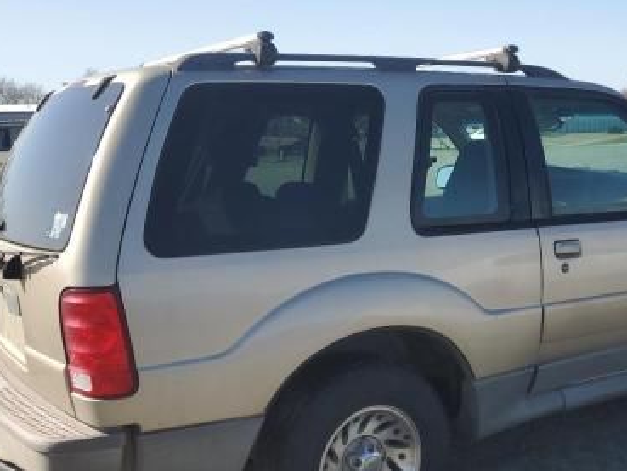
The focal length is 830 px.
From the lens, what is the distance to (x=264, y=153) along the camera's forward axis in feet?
10.7

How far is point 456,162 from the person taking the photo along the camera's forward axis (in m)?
3.64

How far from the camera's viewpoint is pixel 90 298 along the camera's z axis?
2853 mm

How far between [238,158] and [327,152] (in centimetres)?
39

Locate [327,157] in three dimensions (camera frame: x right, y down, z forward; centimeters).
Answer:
(6, -31, 335)

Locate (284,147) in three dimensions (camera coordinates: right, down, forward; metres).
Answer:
(-0.11, -0.34, 3.32)

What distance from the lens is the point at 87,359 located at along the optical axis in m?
2.89

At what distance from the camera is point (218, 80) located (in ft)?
10.4

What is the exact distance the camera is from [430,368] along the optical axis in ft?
12.1

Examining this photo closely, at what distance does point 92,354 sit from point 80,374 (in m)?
0.10

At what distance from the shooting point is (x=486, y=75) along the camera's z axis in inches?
150

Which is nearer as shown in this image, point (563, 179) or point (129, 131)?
point (129, 131)

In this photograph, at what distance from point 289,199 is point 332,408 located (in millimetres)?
819

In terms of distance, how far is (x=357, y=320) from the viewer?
3.19 metres

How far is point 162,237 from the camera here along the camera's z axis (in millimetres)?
2936

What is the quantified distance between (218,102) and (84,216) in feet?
2.11

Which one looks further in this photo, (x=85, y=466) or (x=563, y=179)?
(x=563, y=179)

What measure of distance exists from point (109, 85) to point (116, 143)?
1.31 ft

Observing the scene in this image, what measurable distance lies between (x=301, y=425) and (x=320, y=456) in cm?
15

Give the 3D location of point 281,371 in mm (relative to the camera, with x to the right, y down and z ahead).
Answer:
(-119, 504, 3092)

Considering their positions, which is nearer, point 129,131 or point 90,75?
point 129,131
